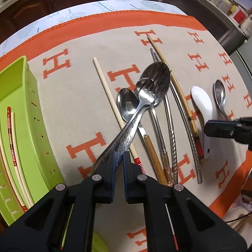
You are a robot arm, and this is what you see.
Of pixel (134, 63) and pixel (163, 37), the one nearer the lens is pixel (134, 63).
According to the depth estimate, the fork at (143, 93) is 142mm from the camera.
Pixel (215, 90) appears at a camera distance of 178mm.
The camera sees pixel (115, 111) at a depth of 143mm.
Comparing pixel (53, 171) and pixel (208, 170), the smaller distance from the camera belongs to pixel (53, 171).
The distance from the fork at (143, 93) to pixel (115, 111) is 42mm.
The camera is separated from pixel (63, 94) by 138mm.
